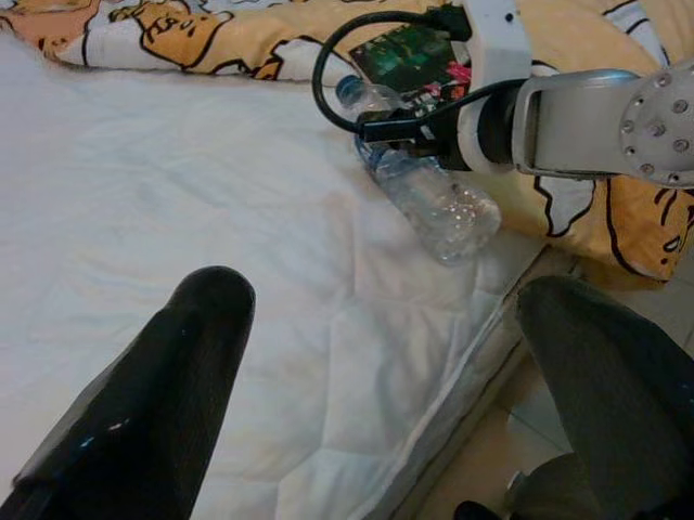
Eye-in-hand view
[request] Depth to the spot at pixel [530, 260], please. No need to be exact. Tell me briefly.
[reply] 0.44 metres or so.
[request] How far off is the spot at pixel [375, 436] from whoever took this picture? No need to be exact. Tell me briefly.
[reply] 0.31 metres.
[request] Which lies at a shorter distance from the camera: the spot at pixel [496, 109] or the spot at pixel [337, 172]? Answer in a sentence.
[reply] The spot at pixel [496, 109] sits closer.
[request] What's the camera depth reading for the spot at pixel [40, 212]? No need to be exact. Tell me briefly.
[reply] Maybe 0.40 metres.
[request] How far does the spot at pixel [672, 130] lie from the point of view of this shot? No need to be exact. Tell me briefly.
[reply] Estimated at 0.20 metres.
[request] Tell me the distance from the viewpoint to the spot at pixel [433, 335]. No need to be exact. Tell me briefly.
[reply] Approximately 0.36 metres.
